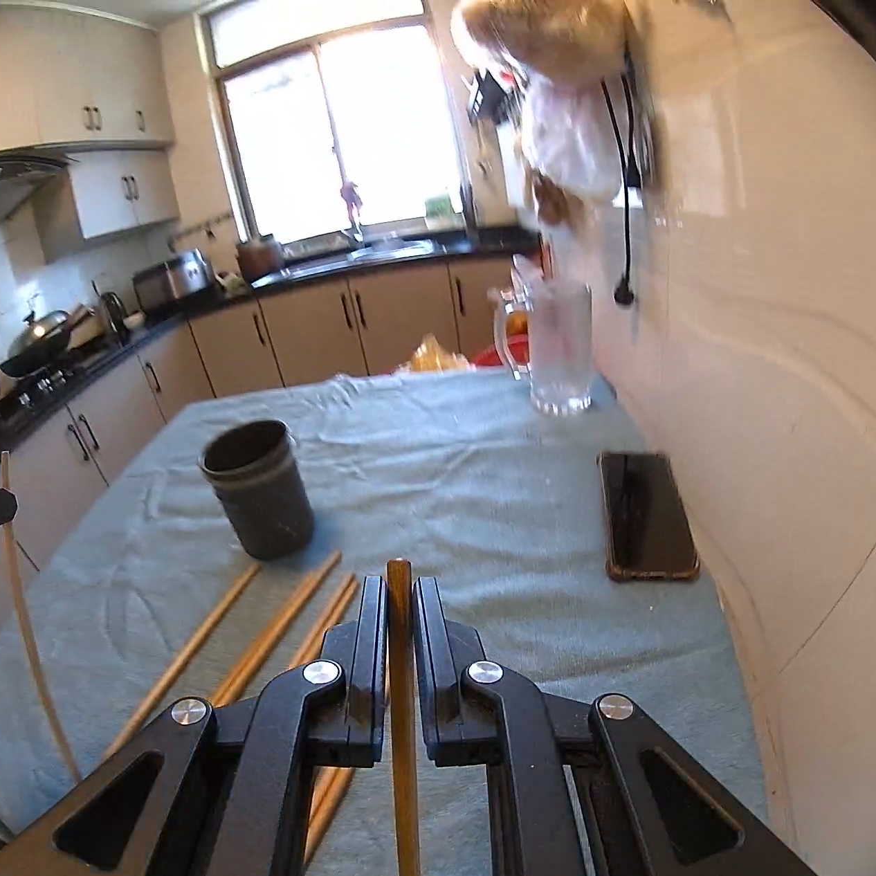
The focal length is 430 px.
Input: Suppose a coordinate system puts the dark phone at a lower x than the cup. Toward which image side, left or right, does x increase?
a) left b) right
Output: a
Input: To push the dark phone off the farther of the photo's left and right edges, which side of it do I poke, right or left?
a) right b) left
Output: a
